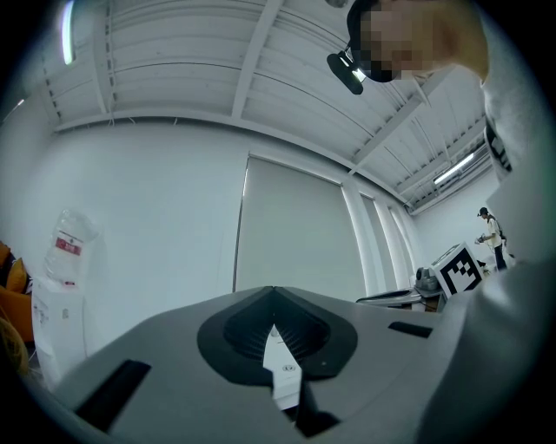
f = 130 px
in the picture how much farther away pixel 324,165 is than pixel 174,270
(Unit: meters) 1.13
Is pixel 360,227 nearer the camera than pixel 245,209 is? No.
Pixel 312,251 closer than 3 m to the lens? Yes.
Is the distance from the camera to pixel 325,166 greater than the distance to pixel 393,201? No.
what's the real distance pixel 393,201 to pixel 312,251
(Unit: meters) 2.72
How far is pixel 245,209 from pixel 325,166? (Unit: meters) 1.32
